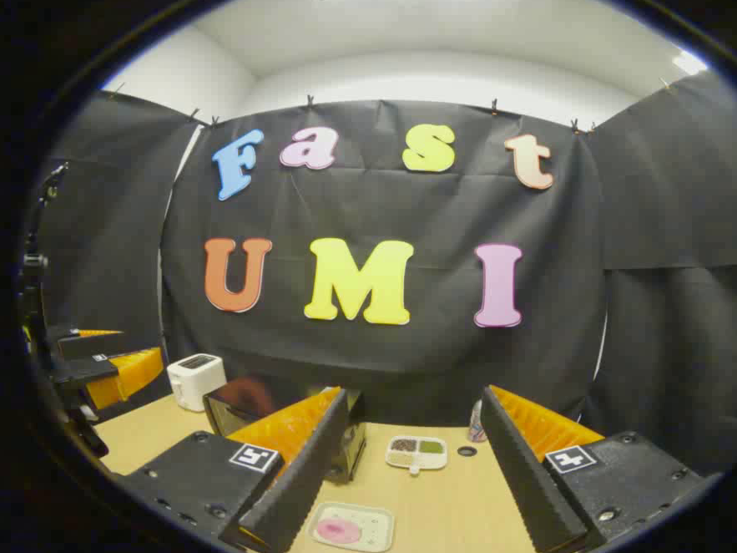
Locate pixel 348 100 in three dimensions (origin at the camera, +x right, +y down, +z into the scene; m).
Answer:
(-0.132, -0.882, 0.932)

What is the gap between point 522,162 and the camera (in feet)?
2.555

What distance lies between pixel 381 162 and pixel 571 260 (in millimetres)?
775

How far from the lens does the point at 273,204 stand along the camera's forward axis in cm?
90.5

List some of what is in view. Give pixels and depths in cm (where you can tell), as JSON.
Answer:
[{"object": "divided dish", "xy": [416, 453], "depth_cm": 53.3}, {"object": "oven", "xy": [232, 403], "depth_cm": 48.6}, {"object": "pale tray", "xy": [350, 527]}]

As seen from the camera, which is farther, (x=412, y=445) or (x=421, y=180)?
(x=421, y=180)

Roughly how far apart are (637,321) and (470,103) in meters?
1.143

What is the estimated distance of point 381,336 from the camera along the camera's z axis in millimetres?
822

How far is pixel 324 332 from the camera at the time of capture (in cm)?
86.0

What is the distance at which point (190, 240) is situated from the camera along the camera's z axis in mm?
801

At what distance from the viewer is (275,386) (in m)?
0.623

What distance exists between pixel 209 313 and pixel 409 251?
0.742 meters

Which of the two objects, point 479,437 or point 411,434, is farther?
point 411,434

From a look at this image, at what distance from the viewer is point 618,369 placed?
51.5 centimetres

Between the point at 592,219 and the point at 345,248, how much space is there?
909 mm

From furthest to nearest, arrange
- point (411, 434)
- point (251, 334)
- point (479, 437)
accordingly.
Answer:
point (251, 334)
point (411, 434)
point (479, 437)

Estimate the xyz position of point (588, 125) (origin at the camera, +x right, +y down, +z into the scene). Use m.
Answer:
(0.978, -0.857, 0.721)

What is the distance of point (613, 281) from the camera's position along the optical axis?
2.031 feet
